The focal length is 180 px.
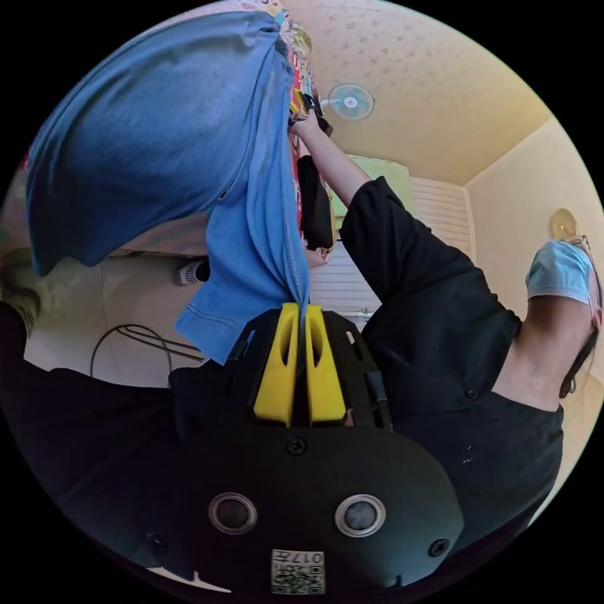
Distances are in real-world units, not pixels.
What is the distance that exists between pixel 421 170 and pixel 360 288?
2341mm

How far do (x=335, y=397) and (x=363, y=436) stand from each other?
0.84 inches

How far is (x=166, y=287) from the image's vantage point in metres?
0.752

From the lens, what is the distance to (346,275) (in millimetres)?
2786

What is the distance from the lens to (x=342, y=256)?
270.9cm

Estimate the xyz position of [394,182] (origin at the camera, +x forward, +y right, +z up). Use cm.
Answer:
(203.3, 131.3, 185.1)

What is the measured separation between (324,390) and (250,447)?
0.121ft

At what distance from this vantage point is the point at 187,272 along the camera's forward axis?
2.516 feet

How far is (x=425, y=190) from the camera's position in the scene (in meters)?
2.234

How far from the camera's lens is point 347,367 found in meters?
0.079

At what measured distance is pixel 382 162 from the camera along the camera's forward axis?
6.413 feet

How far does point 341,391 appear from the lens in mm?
69

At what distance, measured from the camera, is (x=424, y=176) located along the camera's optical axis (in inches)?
84.07

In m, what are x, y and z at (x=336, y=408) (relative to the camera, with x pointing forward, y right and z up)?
(0.063, 0.012, -0.039)

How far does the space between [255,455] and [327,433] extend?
0.95 inches

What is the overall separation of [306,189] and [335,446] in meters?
0.737

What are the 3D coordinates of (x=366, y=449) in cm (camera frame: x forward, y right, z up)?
(4.4, 1.9, -4.5)

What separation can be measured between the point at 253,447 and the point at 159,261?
1005 millimetres
